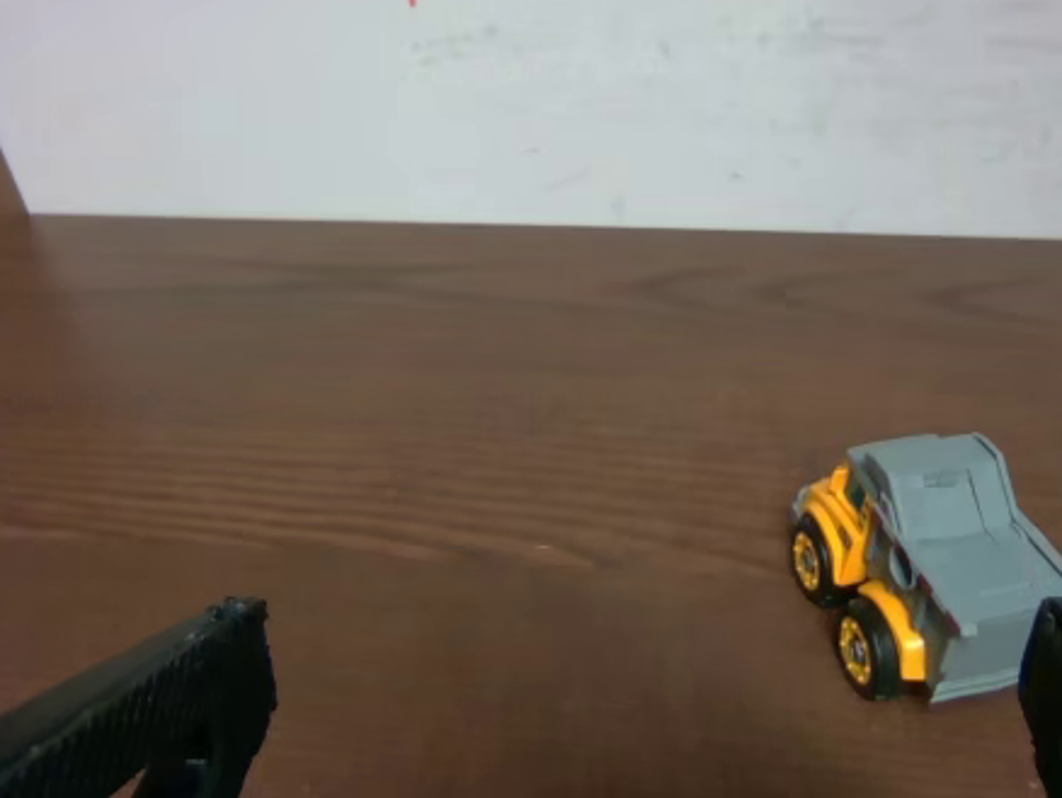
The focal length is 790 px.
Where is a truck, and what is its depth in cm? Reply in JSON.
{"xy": [925, 554], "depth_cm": 24.6}
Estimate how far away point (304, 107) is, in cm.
59.7
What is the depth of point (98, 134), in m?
0.623
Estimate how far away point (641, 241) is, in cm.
60.2
